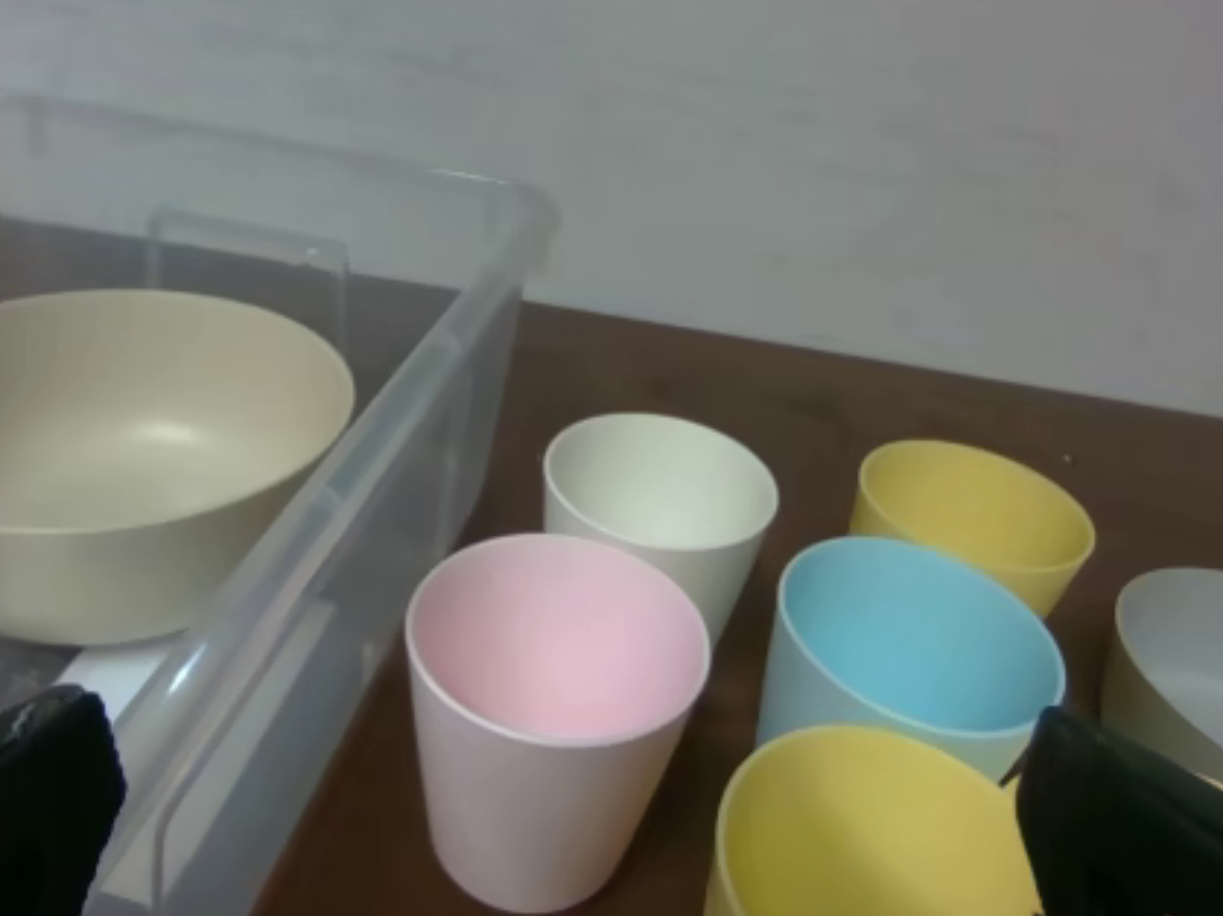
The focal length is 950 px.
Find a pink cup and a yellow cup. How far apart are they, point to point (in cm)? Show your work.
Pink cup: at (558, 651), depth ≈ 28.3 cm
Yellow cup: at (950, 497), depth ≈ 35.1 cm
Gap in the image plane ≈ 15.1 cm
Depth gap = 35.1 − 28.3 = 6.8 cm
Straight-line distance = √(gap in the image plane² + depth gap²) = √(15.1² + 6.8²) = 16.6 cm
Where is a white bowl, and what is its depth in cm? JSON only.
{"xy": [74, 439], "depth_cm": 37.7}
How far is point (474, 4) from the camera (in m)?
0.547
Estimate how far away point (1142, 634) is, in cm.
36.1
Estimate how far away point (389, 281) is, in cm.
40.5
